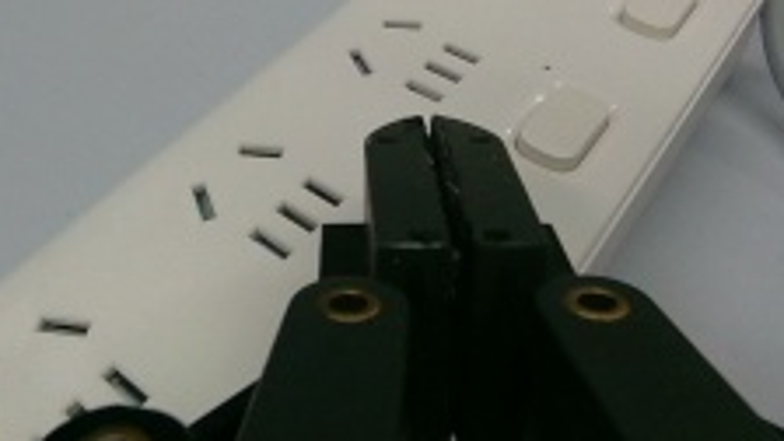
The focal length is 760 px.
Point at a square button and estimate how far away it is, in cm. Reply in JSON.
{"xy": [565, 131], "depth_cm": 12.9}
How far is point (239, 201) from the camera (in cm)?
12.2
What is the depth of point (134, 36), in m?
0.20
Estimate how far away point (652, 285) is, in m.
0.14
